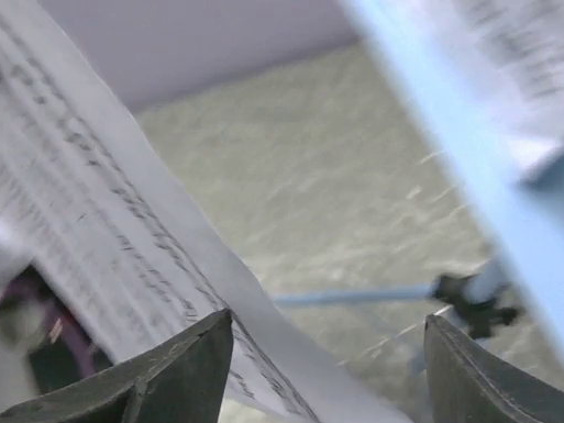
If the black clamp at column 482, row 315 switched sides relative to the gripper, would it end up on the camera's left? yes
To drag the paper at column 19, row 125 toward the middle of the image, which side of it do you hold, right or left? right
To group a napkin with the black clamp, which side of the photo, right or left, should it be placed on? right
If the paper at column 19, row 125 were pushed to the left in the image, would it end up nearer the photo's centre? no
